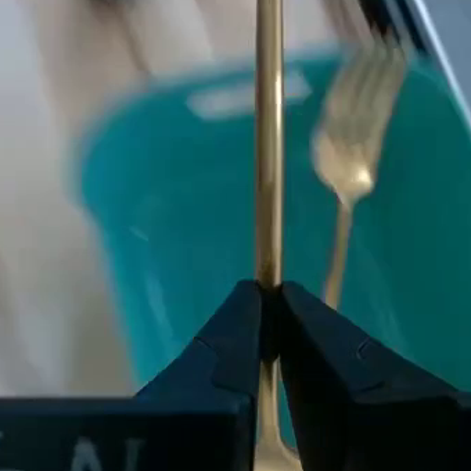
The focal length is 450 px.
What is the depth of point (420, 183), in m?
0.20
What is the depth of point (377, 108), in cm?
18.0
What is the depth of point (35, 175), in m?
0.22
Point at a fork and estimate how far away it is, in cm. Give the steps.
Pixel: (358, 105)
Opposite edges: (314, 160), (375, 177)
Span in pixels = √((375 - 314)² + (177 - 160)²) = 63 px
Actual span ≈ 2.7 cm
Distance = focal length · actual span / span in pixels = 450 · 2.7 / 63 = 19.3 cm
